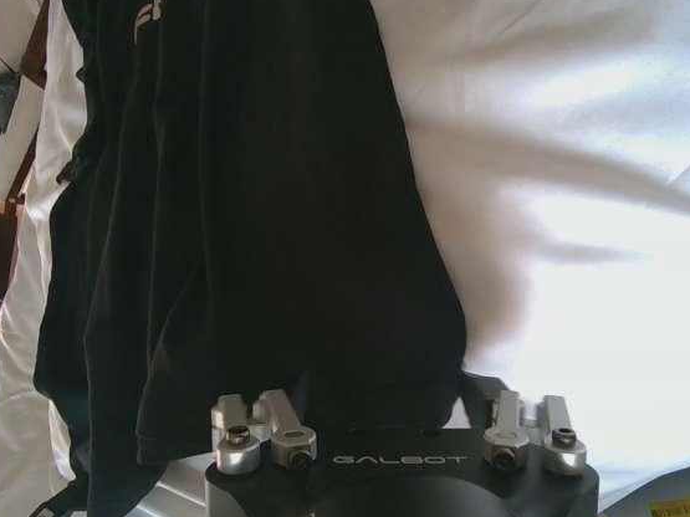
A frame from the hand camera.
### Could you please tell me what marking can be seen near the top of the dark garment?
Pale lettering or a logo

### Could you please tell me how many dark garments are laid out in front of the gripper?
There is one dark garment.

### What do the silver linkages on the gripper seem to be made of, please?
Metal

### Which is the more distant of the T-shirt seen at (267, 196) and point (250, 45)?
point (250, 45)

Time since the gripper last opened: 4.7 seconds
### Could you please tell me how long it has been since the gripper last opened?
4.7 seconds

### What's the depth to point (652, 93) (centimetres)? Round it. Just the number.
17

